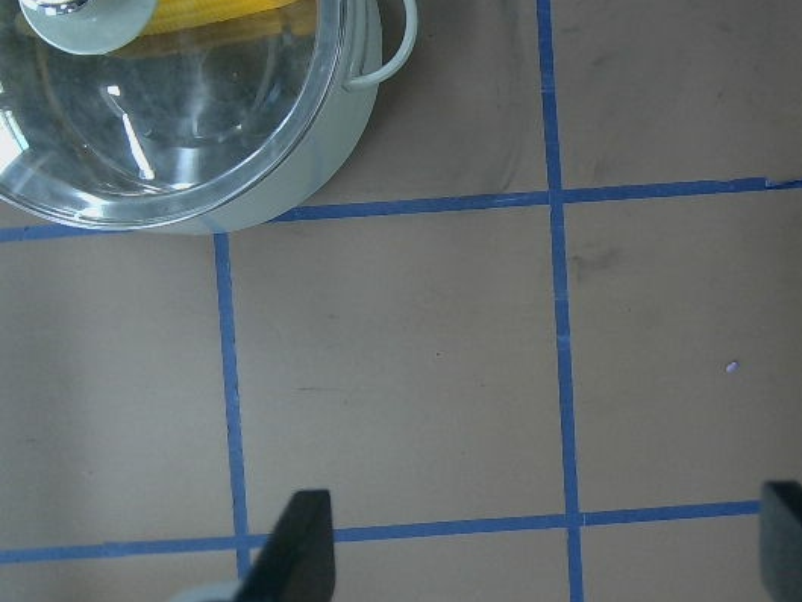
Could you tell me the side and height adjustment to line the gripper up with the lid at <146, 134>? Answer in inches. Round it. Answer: left 9, up 4
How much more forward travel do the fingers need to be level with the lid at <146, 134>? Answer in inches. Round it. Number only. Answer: 12
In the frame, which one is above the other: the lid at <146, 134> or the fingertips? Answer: the lid at <146, 134>
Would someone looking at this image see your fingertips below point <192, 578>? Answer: no
